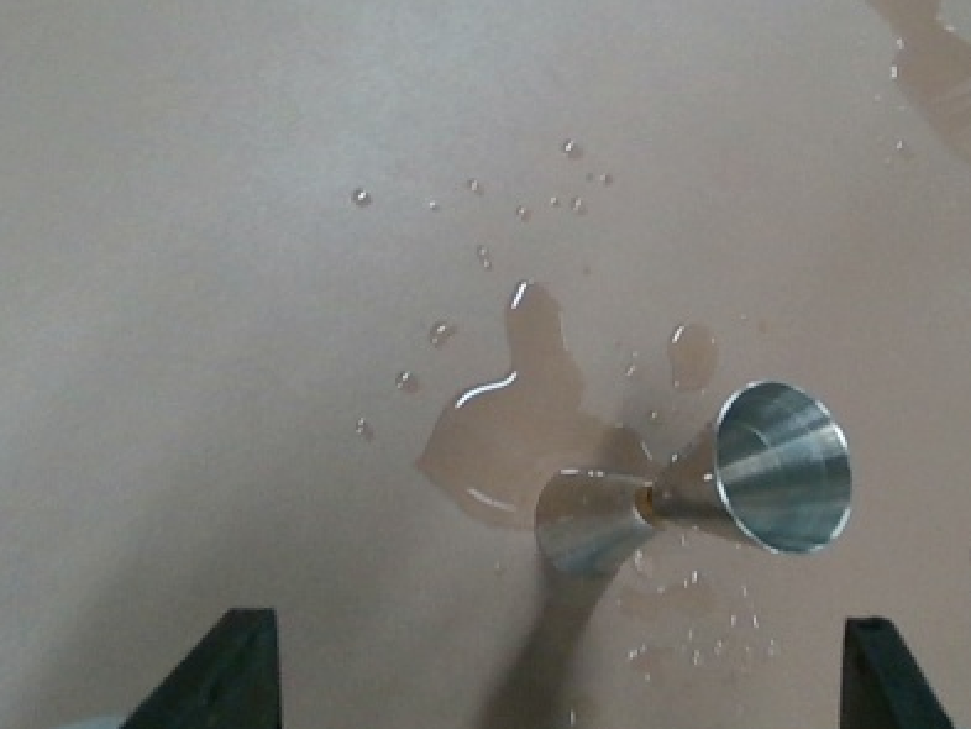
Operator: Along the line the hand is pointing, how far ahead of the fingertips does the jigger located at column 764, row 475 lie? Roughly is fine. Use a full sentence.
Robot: The forward offset of the jigger located at column 764, row 475 from the gripper's fingertips along the tool axis is 116 millimeters.
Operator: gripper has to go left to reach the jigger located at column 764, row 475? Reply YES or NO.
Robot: NO
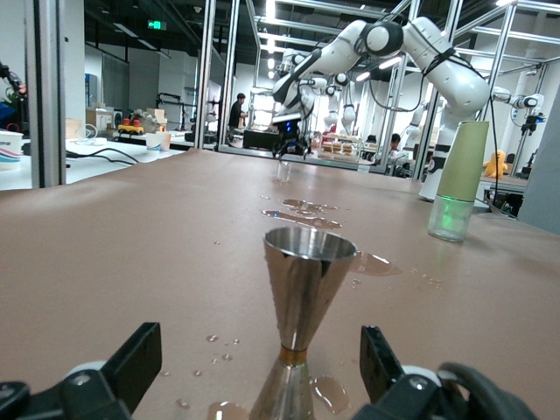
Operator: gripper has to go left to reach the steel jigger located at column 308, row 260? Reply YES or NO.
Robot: NO
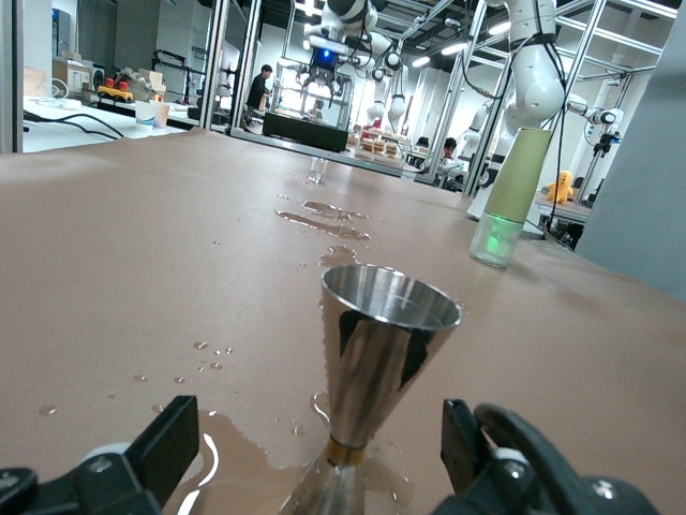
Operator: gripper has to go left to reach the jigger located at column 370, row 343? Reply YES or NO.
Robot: NO
